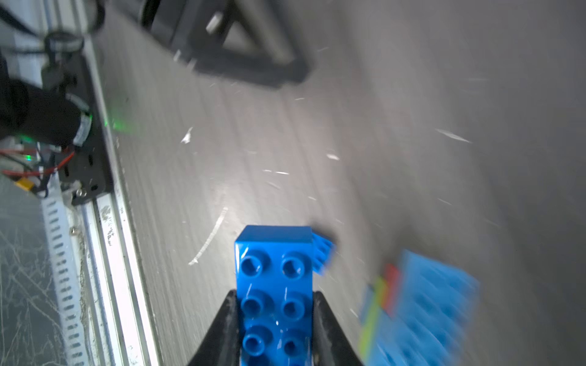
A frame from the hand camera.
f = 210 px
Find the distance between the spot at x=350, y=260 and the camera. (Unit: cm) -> 20.9 cm
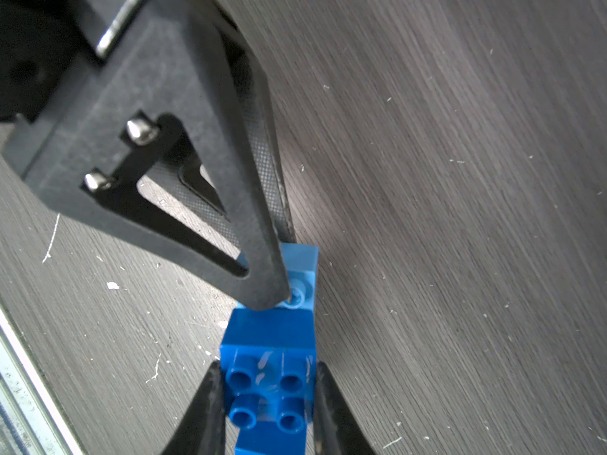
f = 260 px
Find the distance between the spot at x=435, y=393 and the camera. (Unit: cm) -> 19.3 cm
